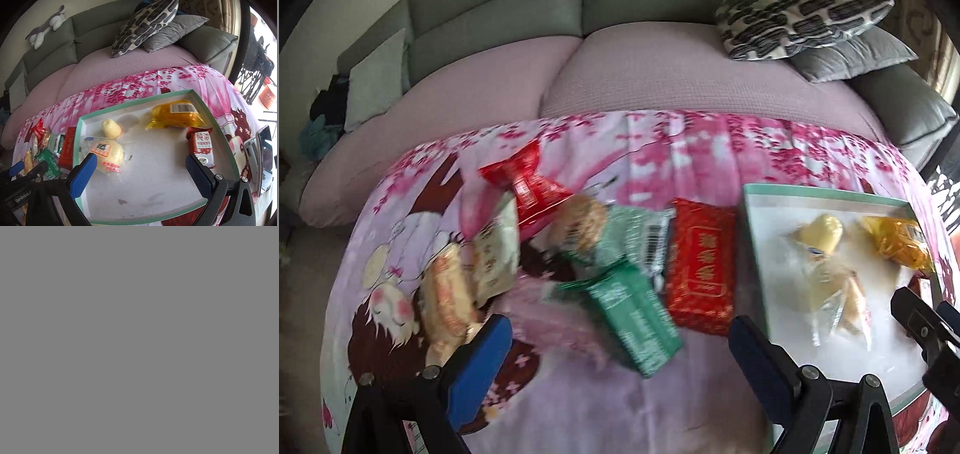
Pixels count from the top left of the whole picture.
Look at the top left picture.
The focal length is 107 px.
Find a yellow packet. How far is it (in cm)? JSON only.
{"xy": [175, 114], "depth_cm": 17.8}
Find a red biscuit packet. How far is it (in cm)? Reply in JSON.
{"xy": [202, 144], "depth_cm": 15.9}
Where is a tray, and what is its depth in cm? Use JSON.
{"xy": [135, 106], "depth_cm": 24.6}
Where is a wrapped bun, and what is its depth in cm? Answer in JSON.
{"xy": [107, 154], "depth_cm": 15.3}
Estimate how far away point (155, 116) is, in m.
0.196
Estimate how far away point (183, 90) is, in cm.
23.4
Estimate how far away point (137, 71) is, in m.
0.360
